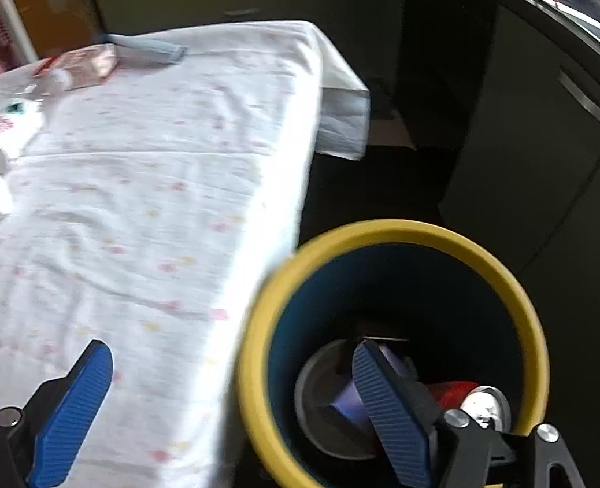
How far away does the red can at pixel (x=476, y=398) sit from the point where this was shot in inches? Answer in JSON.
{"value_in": 8.0}
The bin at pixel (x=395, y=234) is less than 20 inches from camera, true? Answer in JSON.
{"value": true}
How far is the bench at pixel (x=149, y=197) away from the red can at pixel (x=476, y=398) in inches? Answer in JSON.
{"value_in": 10.7}
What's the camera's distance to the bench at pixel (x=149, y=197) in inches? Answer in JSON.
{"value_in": 9.6}
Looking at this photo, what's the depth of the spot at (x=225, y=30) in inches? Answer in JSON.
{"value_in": 15.0}
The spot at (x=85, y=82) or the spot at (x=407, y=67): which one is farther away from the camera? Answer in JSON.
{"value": "spot at (x=407, y=67)"}
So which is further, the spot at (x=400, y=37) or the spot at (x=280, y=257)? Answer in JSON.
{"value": "spot at (x=400, y=37)"}
